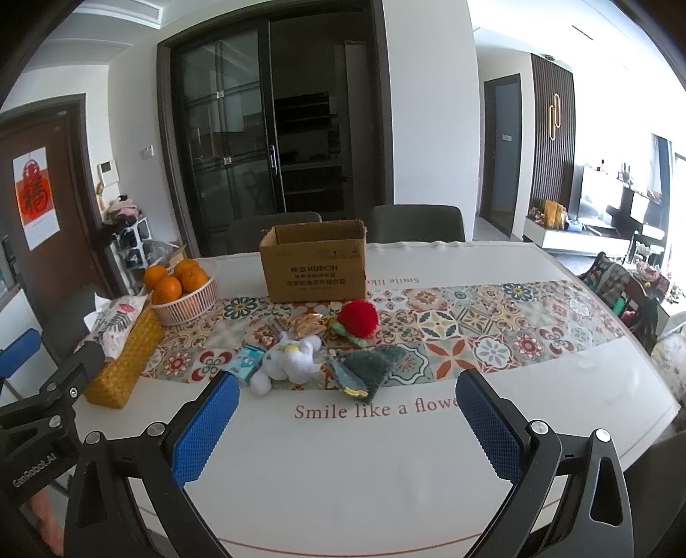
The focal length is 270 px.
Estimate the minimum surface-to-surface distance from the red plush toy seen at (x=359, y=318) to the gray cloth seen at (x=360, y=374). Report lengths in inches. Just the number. 2.1
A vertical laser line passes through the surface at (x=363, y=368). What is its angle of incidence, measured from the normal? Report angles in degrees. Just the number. 28
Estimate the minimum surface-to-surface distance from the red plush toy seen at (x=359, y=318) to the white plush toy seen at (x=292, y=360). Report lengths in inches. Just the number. 1.9
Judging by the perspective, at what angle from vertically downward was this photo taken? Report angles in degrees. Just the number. 60
